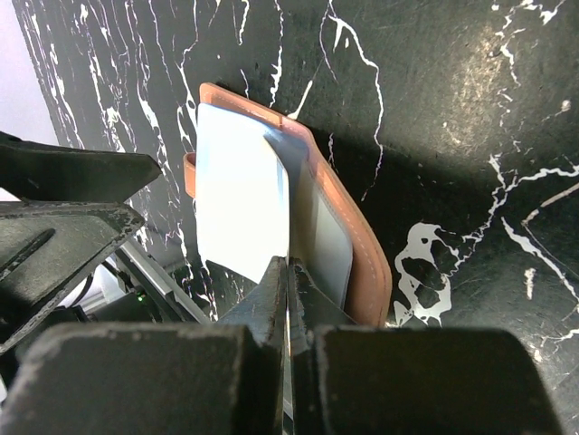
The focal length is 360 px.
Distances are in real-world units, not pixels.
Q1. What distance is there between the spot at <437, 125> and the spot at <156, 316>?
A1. 38.5 cm.

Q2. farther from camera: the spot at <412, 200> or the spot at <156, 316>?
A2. The spot at <156, 316>.

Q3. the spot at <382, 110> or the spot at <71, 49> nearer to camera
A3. The spot at <382, 110>.

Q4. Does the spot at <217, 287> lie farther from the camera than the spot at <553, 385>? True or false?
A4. True.

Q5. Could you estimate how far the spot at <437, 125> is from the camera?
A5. 10.9 cm.

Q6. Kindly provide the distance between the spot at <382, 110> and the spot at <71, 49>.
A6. 33.3 cm.

